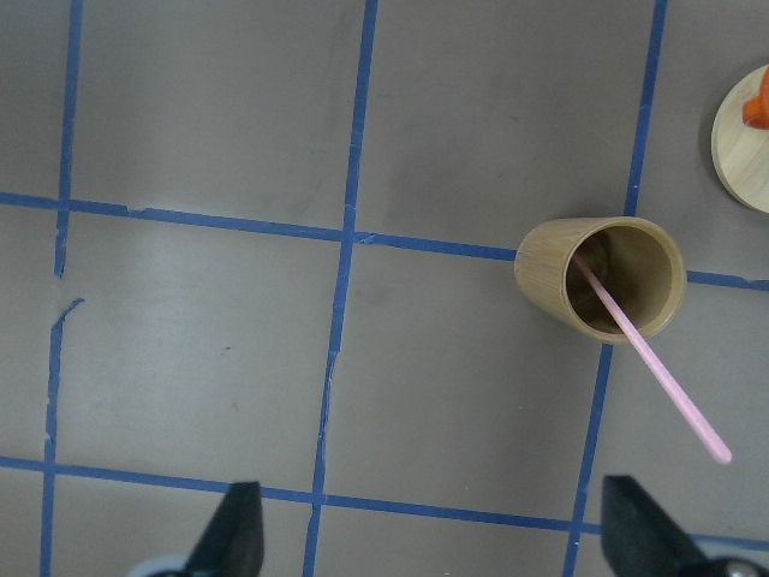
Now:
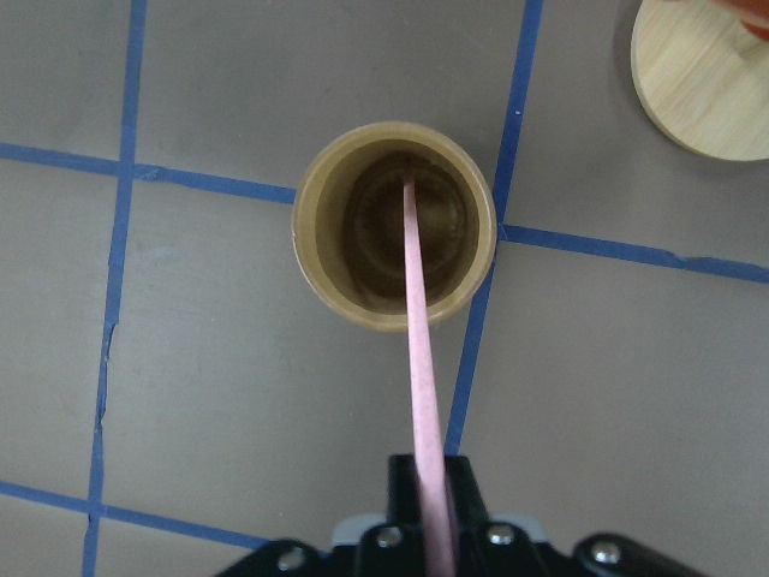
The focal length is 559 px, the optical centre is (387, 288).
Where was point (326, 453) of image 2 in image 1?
[501, 439]
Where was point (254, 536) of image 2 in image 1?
[446, 507]
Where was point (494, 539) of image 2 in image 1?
on the gripper
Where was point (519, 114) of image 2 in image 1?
[636, 188]
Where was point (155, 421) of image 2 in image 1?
[368, 425]
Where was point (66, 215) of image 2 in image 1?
[299, 273]
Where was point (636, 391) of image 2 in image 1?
[722, 376]
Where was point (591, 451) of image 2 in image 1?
hidden
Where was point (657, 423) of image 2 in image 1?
[737, 398]
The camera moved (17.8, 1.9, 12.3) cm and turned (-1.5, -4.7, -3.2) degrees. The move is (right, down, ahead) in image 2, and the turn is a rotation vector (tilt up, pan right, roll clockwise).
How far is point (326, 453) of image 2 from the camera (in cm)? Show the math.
In image 1: (501, 439)
Lens distortion: small
Corrected for the turn = (501, 439) rotated by (1.5, 4.7, 3.2) degrees = (540, 434)
Disparity in x = 540 - 326 = 214 px
Pixels from centre = 540 - 387 = 153 px
Depth = (focal length * move right - pixels from centre * move ahead) / disparity = (559 * 17.8 - 153 * 12.3) / 214 = (9950.2 - 1881.9) / 214 = 8068.3 / 214 = 37.7 cm
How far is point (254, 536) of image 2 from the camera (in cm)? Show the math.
In image 1: (446, 507)
Lens distortion: small
Corrected for the turn = (446, 507) rotated by (1.5, 4.7, 3.2) degrees = (480, 497)
Disparity in x = 480 - 254 = 226 px
Pixels from centre = 480 - 387 = 93 px
Depth = (focal length * move right - pixels from centre * move ahead) / disparity = (559 * 17.8 - 93 * 12.3) / 226 = (9950.2 - 1143.9) / 226 = 8806.3 / 226 = 39.0 cm
